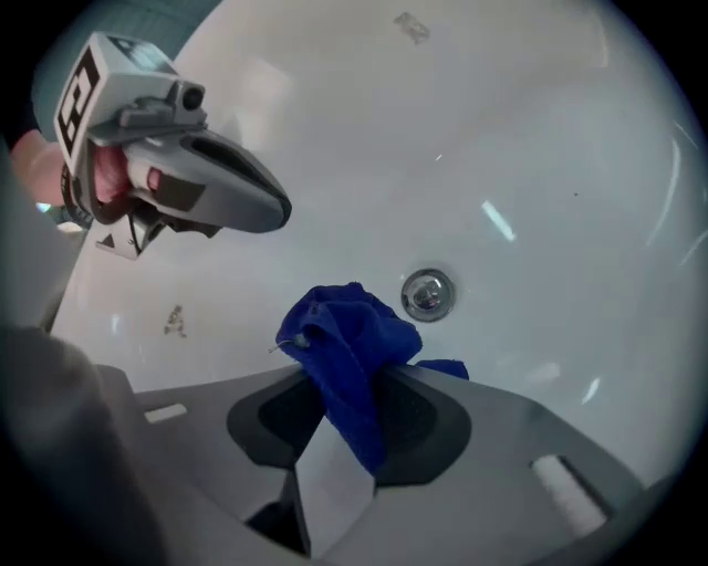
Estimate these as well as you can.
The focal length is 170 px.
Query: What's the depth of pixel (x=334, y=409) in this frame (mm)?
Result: 86 millimetres.
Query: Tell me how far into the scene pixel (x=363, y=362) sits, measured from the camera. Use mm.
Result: 94 millimetres.
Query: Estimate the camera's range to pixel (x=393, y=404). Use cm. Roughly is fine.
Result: 8 centimetres.
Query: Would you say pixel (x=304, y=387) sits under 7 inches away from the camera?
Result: Yes.
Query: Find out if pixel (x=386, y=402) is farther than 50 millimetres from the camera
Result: Yes.
